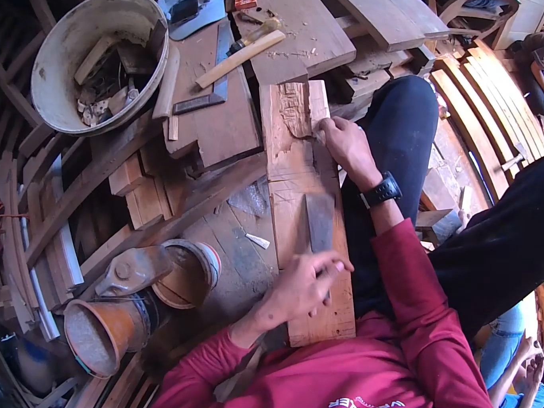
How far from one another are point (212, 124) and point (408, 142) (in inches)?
13.75

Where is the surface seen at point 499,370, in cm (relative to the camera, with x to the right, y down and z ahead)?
(62.5, 46.3, 32.7)

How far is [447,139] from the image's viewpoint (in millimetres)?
1003

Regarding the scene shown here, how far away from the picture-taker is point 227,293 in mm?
1088

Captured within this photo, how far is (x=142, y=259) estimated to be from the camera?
679 mm

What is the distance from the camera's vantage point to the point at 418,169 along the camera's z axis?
35.6 cm

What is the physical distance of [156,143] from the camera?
56.1cm

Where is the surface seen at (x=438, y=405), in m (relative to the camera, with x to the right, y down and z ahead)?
(0.200, 0.251, 0.170)

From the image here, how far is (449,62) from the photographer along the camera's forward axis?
88.1 cm

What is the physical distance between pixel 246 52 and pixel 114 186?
48.4cm

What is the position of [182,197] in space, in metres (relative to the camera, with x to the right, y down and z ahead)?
(-0.240, -0.020, 0.627)

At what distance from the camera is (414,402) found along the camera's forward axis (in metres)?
0.176

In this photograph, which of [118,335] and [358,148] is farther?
[118,335]

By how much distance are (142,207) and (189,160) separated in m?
0.192

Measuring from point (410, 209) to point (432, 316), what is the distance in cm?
18.2

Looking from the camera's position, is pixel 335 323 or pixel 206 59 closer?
pixel 335 323

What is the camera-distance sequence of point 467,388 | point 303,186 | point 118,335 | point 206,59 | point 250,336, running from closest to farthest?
point 467,388
point 250,336
point 303,186
point 206,59
point 118,335

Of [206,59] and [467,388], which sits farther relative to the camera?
[206,59]

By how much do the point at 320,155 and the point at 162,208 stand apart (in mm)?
448

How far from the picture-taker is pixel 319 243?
0.356 metres

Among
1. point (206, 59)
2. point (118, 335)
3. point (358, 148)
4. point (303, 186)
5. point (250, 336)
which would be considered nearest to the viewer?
point (250, 336)

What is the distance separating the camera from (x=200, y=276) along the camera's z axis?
859mm

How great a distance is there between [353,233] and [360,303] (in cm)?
12.2
